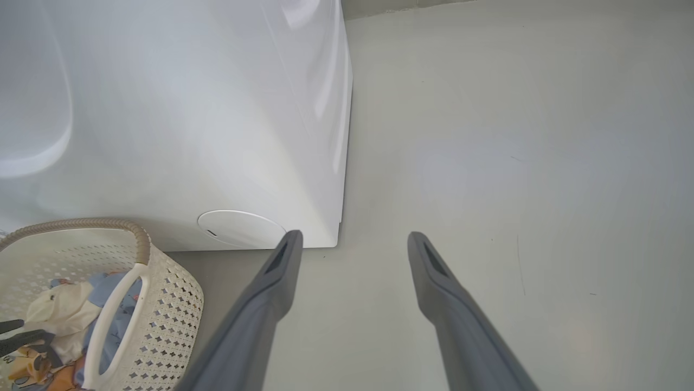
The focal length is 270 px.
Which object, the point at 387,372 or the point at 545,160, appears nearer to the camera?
the point at 387,372

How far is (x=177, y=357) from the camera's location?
0.984 feet

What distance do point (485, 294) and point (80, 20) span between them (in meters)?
0.417

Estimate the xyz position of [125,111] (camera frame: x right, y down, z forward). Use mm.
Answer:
(-168, -64, 192)

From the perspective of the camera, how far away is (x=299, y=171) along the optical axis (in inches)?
9.52

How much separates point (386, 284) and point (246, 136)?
24.1 cm

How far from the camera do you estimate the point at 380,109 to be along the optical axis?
52.5 centimetres

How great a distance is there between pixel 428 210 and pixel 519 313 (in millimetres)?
161

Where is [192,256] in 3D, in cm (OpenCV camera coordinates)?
(-24.6, 9.5, 41.1)

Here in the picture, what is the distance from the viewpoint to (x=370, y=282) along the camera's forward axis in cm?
34.0

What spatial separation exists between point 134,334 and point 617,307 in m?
0.496

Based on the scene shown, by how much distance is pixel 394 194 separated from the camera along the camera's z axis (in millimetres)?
413

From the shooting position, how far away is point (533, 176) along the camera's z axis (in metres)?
0.385

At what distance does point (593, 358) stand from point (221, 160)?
405mm

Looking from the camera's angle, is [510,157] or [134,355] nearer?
[134,355]

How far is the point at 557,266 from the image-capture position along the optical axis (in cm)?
30.9

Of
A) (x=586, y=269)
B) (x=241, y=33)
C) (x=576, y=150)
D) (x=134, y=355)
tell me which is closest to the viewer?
(x=241, y=33)

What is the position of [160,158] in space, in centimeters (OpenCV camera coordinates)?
(-16.9, -3.3, 23.1)

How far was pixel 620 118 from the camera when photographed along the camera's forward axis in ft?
1.342

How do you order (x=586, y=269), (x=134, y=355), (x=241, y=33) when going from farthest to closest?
(x=586, y=269) → (x=134, y=355) → (x=241, y=33)

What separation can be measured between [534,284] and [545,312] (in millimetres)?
31

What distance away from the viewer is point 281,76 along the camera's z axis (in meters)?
0.206
